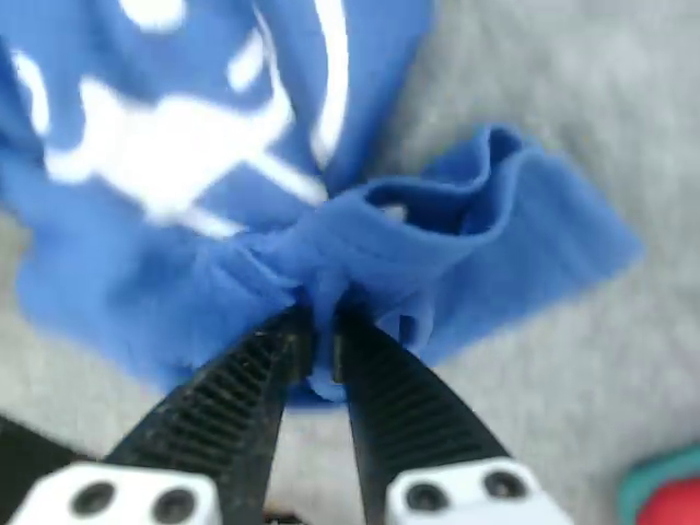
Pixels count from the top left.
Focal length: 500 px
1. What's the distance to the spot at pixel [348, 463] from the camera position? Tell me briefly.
The camera sees the spot at pixel [348, 463] at a depth of 9.0 in.
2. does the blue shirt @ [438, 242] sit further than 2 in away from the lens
yes
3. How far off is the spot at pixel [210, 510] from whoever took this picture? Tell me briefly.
The camera is separated from the spot at pixel [210, 510] by 2.8 in.
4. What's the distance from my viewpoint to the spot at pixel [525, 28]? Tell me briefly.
From the viewpoint of this photo, the spot at pixel [525, 28] is 3.9 in away.
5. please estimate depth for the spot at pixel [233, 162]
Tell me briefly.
From the lens, the spot at pixel [233, 162] is about 4.8 in away.
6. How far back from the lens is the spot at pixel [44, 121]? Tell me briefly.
Seen from the camera, the spot at pixel [44, 121] lies at a depth of 4.8 in.
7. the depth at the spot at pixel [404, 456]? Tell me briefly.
Looking through the camera, the spot at pixel [404, 456] is about 3.3 in away.
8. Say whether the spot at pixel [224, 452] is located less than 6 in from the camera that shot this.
yes
